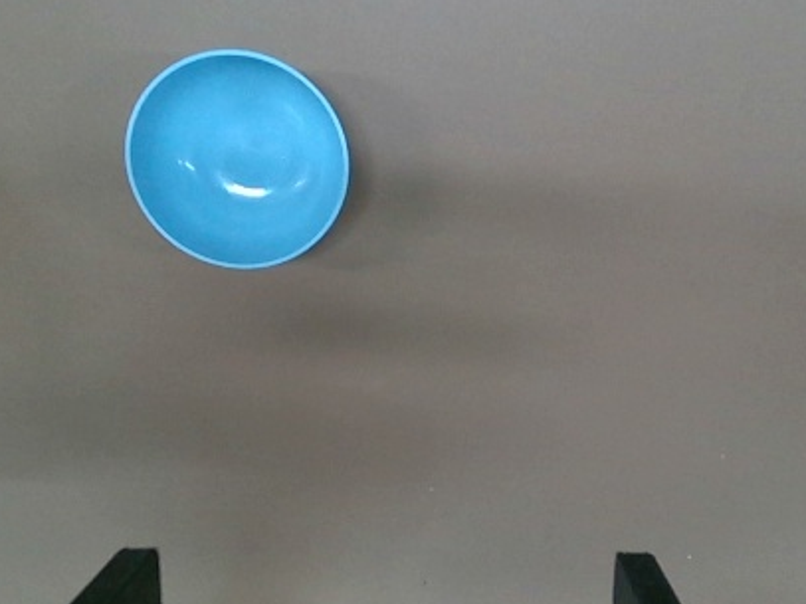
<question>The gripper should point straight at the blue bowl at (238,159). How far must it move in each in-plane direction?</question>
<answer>Move 0.121 m to the left and 0.109 m up to align with the blue bowl at (238,159).</answer>
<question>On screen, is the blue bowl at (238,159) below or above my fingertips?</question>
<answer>In the image, the blue bowl at (238,159) is above the fingertips.</answer>
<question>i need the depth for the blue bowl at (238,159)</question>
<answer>The depth is 0.499 m.</answer>
